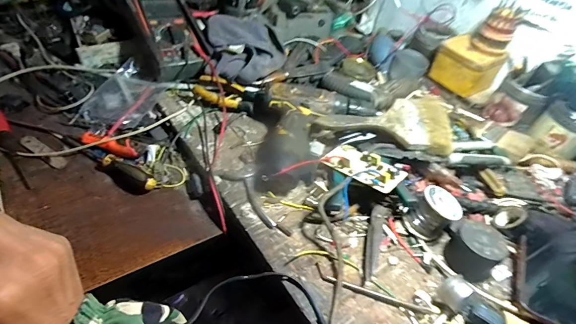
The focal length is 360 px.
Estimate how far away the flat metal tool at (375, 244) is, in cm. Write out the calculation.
Opposite edges: (384, 206), (363, 284)
True span parallel to the image plane ≈ 10.3 cm
Span in pixels = sqrt((384 - 363)^2 + (284 - 206)^2) = 81 px
Distance from the camera = focal length * true span / span in pixels = 360 * 10.3 / 81 = 45.8 cm
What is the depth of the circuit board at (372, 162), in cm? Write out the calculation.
Opposite edges: (329, 152), (398, 184)
True span parallel to the image plane ≈ 10.6 cm
Span in pixels = sqrt((398 - 329)^2 + (184 - 152)^2) = 76 px
Distance from the camera = focal length * true span / span in pixels = 360 * 10.6 / 76 = 50.2 cm
